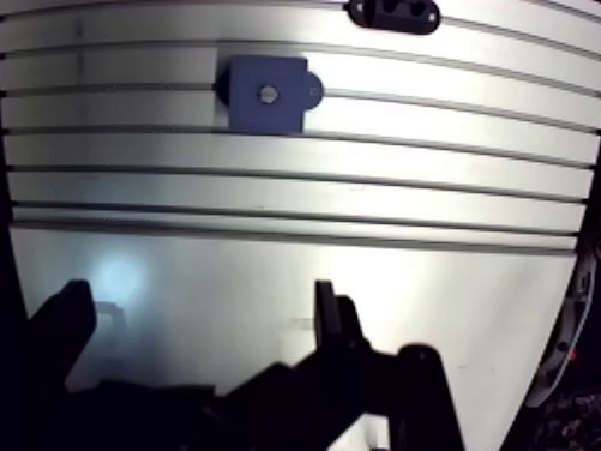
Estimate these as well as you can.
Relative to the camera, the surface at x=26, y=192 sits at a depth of 21 in.
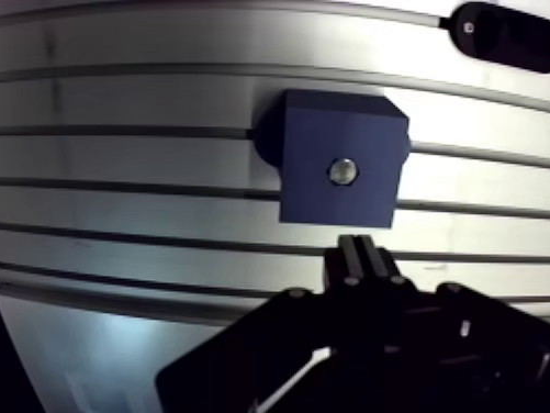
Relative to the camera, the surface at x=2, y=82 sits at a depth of 12 in.
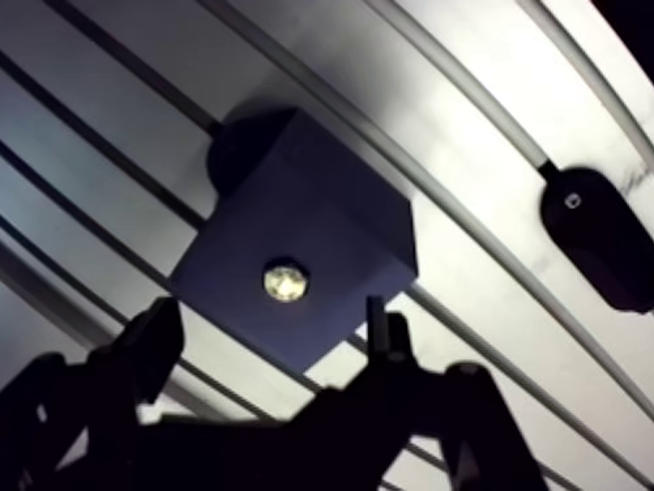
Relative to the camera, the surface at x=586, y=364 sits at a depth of 12 in.
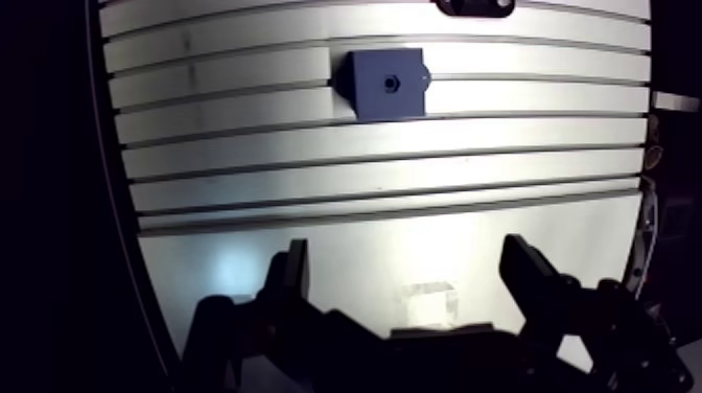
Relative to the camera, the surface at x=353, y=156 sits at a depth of 20 in.
